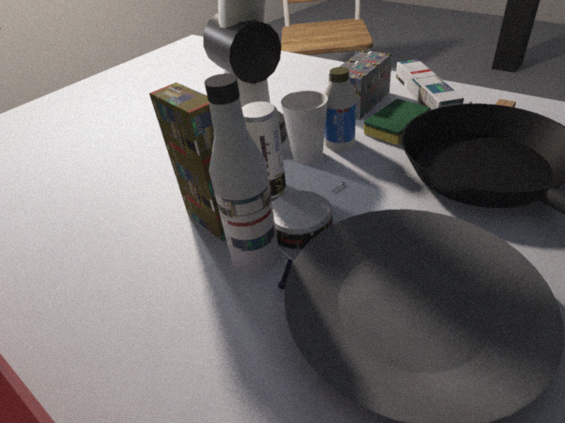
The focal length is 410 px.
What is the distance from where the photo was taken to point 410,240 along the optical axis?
0.50 m

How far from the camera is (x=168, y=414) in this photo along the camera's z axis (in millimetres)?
378

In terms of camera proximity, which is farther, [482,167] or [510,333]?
[482,167]

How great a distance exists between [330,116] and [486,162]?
9.62 inches

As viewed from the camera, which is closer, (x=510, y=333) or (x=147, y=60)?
(x=510, y=333)

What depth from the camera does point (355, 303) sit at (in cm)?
44.7

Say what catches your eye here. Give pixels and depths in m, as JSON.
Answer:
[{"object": "box", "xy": [426, 85], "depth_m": 0.770}, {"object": "bolt", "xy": [284, 275], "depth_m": 0.483}, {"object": "cup", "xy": [305, 124], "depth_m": 0.615}]

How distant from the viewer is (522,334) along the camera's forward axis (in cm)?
39.1

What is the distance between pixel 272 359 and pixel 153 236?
0.26 meters

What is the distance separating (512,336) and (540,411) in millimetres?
67

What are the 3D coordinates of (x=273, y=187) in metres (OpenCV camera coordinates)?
(-0.013, -0.035, 0.590)

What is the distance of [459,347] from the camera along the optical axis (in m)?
0.40

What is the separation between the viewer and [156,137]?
78.8cm

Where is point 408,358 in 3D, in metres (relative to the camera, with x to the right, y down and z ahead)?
(0.120, 0.140, 0.393)

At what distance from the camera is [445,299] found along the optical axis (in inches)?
17.33

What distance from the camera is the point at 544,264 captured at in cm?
46.9

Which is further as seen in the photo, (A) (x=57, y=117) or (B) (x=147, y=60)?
(B) (x=147, y=60)

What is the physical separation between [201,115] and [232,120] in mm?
70
